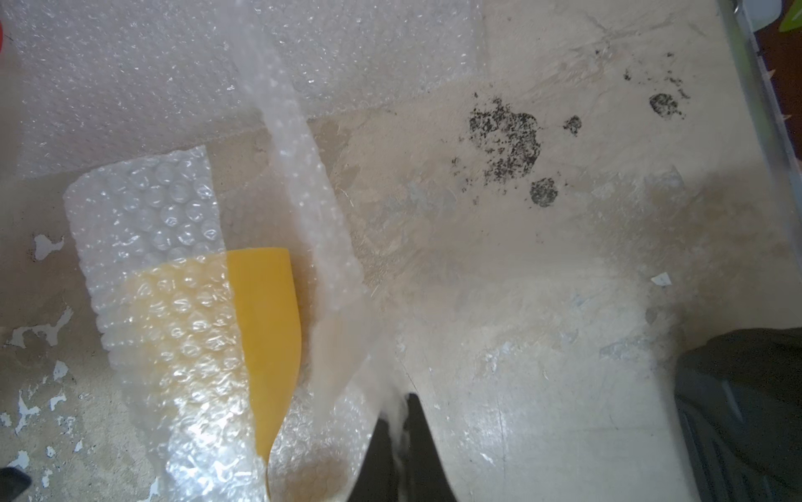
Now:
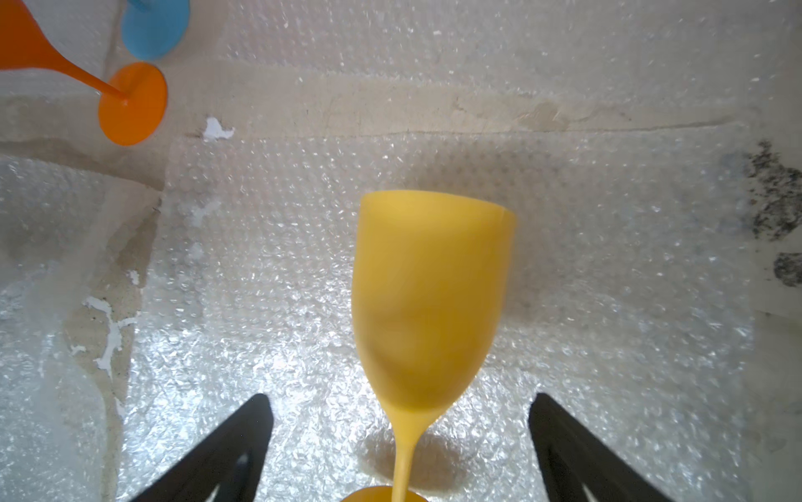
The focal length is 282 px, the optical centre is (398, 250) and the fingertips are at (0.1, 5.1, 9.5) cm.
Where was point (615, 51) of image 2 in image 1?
[365, 61]
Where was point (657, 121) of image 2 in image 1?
[416, 108]
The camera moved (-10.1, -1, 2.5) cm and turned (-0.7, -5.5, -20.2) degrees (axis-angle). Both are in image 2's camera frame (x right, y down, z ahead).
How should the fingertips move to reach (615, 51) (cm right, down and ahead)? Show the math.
In image 1: (365, 61)
Lens distortion: small
Without the rotation = (365, 61) rotated by (0.7, 5.5, 20.2) degrees = (460, 60)
Shift in x = 460 - 615 = -155 px
Pixels from centre = 460 - 398 = 62 px
Depth = (focal length * move right - pixels from centre * move ahead) / shift = (282 * (-10.1) - 62 * 2.5) / (-155) = (-2848.2 - 155) / (-155) = -3003.2 / (-155) = 19.4 cm
Right of the camera ≈ 15.0 cm
Down from the camera ≈ -12.8 cm
From the fingertips = (right, down, depth) - fingertips = (15.0, -12.8, 19.4) - (0.1, 5.1, 9.5) = (14.9, -17.9, 9.9) cm
Between the fingers? no
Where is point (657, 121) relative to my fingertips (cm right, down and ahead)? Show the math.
In image 1: (416, 108)
Lens distortion: small
Without the rotation = (416, 108) rotated by (0.7, 5.5, 20.2) degrees = (493, 121)
Shift in x = 493 - 657 = -164 px
Pixels from centre = 493 - 398 = 95 px
Depth = (focal length * move right - pixels from centre * move ahead) / shift = (282 * (-10.1) - 95 * 2.5) / (-164) = (-2848.2 - 237.5) / (-164) = -3085.7 / (-164) = 18.8 cm
Right of the camera ≈ 17.3 cm
Down from the camera ≈ -8.0 cm
From the fingertips = (right, down, depth) - fingertips = (17.3, -8.0, 18.8) - (0.1, 5.1, 9.5) = (17.2, -13.1, 9.3) cm
Between the fingers? no
